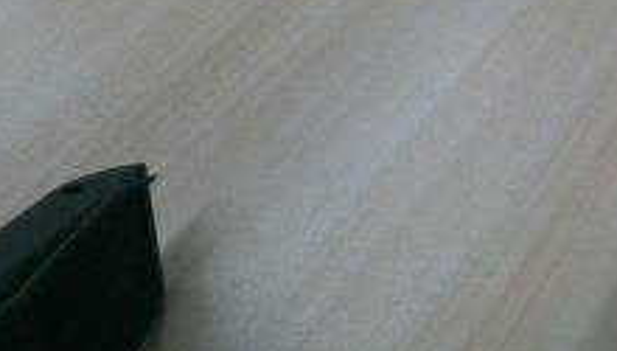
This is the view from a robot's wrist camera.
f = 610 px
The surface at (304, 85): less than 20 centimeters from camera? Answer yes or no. yes
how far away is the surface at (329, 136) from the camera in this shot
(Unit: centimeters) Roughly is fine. 11
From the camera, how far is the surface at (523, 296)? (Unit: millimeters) 97
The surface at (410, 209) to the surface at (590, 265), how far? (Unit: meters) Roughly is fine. 0.03
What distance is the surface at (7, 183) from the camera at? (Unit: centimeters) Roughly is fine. 12
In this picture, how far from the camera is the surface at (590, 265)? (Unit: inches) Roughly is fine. 4
